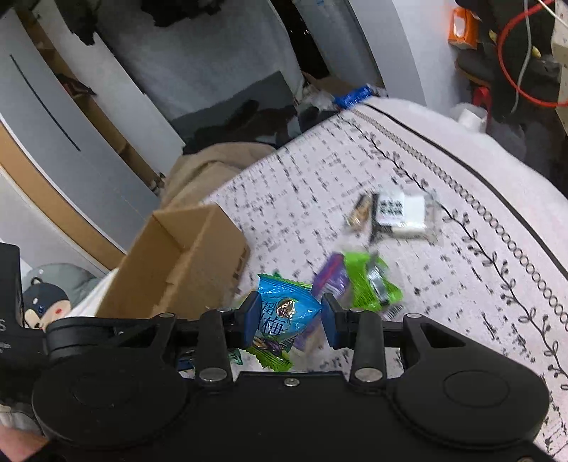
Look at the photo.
Estimate how far from the lens the lime green packet at [366, 285] is. Report lengths in inches.
About 8.4 in.
From this vantage point, how far off is the blue snack packet at [284, 313]? Report lengths in inches.
About 5.6 in.
How far away from the viewer does the surface at [174, 250] sit? Report lengths in inches.
About 16.9 in.
Work out whether the surface at [262, 439] or the surface at [353, 58] is the more distant one.
The surface at [353, 58].
What is the distance between the camera and the surface at [191, 332]? Report lengths in inches.
About 3.4 in.
Compute the norm of the vector from the lime green packet at [366, 285] to the surface at [326, 204]. Report lengths in inches.
About 6.8 in.
Please determine how far apart the surface at [191, 332] and the blue snack packet at [284, 313] are. Report lengths in inches.
About 2.5 in.
